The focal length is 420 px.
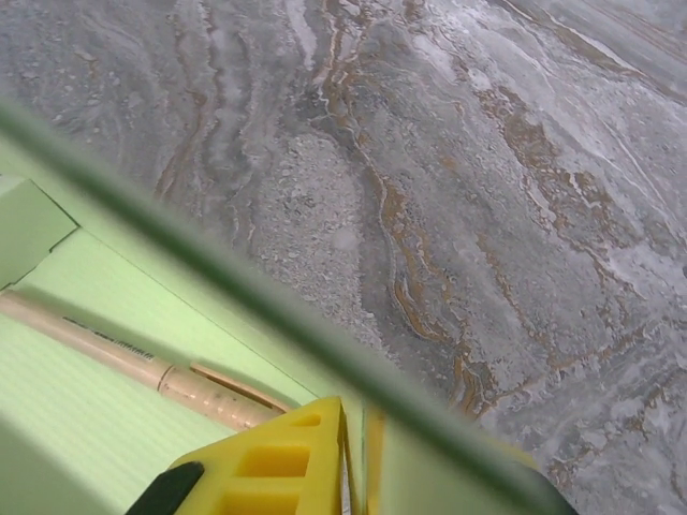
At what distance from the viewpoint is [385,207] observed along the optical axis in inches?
8.58

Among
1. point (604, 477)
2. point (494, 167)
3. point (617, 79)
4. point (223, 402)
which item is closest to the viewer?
point (223, 402)

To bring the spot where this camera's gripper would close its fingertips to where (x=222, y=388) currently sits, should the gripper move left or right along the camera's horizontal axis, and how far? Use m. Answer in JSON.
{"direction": "left", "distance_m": 0.051}

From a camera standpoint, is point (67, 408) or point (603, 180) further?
point (603, 180)

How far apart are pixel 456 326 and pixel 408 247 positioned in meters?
0.045

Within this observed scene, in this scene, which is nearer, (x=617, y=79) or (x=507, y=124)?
(x=507, y=124)

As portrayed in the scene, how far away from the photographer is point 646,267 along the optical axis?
222 mm

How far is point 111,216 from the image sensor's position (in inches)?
7.66

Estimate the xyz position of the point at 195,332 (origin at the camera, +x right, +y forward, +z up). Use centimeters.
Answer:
(-6.4, 18.0, -3.2)

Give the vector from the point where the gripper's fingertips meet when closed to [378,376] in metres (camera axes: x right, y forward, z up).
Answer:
(0.014, 0.096, -0.018)

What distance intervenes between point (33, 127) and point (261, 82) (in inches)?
4.83

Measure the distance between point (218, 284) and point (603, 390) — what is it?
0.188 metres

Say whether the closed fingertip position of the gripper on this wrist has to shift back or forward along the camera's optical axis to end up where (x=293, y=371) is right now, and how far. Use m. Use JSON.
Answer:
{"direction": "forward", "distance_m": 0.080}

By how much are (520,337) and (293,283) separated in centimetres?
11.2

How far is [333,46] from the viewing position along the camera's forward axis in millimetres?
251

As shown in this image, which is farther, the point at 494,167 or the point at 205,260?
the point at 494,167

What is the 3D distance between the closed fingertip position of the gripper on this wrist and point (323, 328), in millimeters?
102

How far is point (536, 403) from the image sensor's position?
0.628ft

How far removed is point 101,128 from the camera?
0.712 feet

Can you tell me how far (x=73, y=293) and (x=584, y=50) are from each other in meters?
0.327

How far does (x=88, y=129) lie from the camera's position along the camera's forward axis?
21.6 cm

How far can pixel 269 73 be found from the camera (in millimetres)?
240

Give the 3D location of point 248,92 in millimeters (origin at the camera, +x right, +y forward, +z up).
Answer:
(-54, 234, 93)

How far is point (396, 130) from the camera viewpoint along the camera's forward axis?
0.771 feet

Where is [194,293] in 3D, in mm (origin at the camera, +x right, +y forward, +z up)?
(-66, 185, -16)

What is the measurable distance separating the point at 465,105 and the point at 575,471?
19.7 cm

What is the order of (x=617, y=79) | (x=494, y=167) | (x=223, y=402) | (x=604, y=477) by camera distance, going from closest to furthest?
(x=223, y=402), (x=604, y=477), (x=494, y=167), (x=617, y=79)
